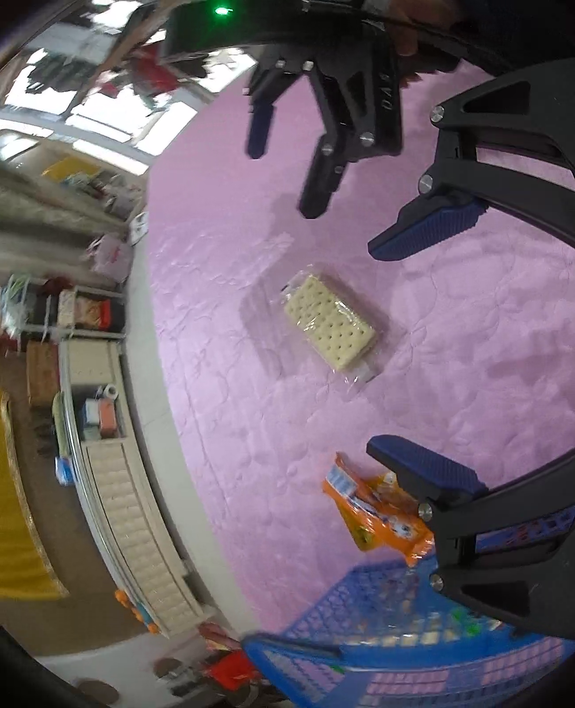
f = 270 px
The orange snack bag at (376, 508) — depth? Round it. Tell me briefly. Looks like 0.15 m.
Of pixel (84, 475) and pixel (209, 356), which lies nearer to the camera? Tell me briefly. Pixel (209, 356) is in front.
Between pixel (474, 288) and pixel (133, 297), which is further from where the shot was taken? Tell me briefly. Pixel (133, 297) lies farther out.
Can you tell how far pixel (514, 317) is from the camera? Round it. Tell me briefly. Looks like 0.13 m.
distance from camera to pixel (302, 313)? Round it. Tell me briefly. Maybe 0.20 m.
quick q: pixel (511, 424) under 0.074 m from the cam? no
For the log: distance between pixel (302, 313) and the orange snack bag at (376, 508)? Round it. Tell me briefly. 0.15 m
